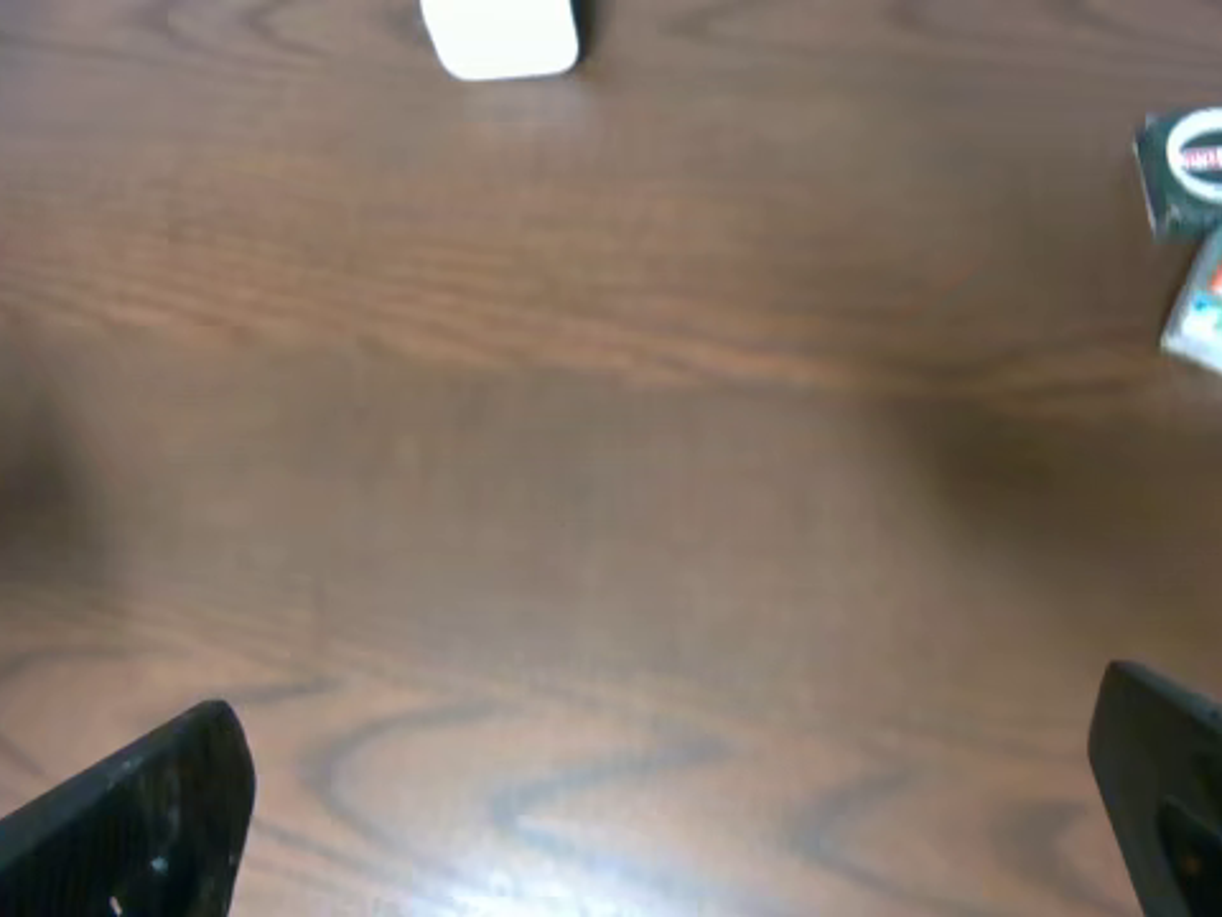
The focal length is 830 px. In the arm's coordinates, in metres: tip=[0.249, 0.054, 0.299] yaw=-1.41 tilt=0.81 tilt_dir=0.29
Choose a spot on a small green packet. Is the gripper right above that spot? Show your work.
Small green packet: pixel (1220, 334)
Where the gripper would land: (738, 775)
Gap right in the picture: about 0.234 m
Gap up in the picture: about 0.196 m
Picture right, in the arm's axes = (cos(yaw), sin(yaw)) = (cos(-1.41), sin(-1.41)) = (0.160, -0.987)
Picture up, in the arm's axes = (-sin(yaw), cos(yaw)) = (0.987, 0.160)
Move = gap right * picture right + gap up * picture up = 0.234 * (0.160, -0.987) + 0.196 * (0.987, 0.160) = (0.231, -0.200) m
New position = tip + move = (0.249, 0.054) + (0.231, -0.200) = (0.480, -0.146) m
Distance to move = sqrt(0.231^2 + (-0.200)^2) = 0.306 m
Lined up (within 0.02 m)? 0.306 >= 0.02, so no
